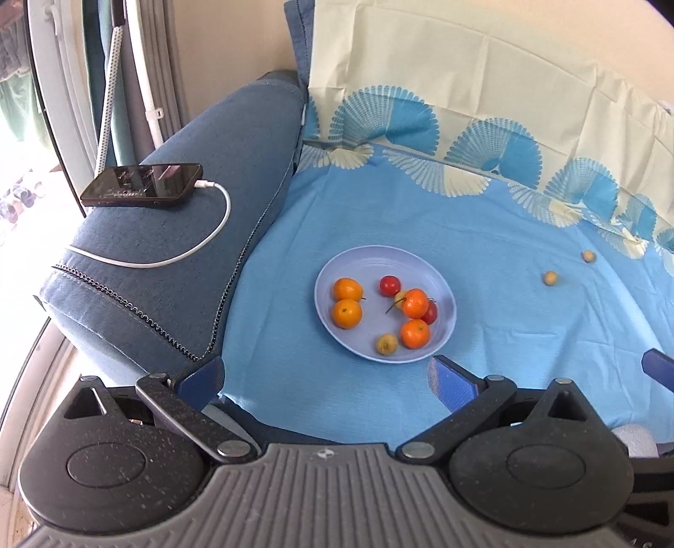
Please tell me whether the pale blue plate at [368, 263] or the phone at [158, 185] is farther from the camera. The pale blue plate.
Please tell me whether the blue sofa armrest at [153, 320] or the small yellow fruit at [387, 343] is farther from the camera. The small yellow fruit.
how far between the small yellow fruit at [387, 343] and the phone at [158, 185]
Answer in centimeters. Roughly 32.3 centimeters.
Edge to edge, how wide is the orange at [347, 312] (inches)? Roughly 1.5 inches.
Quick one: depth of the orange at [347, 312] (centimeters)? Roughly 37.8 centimeters.
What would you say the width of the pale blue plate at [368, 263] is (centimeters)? Roughly 19.2 centimeters.
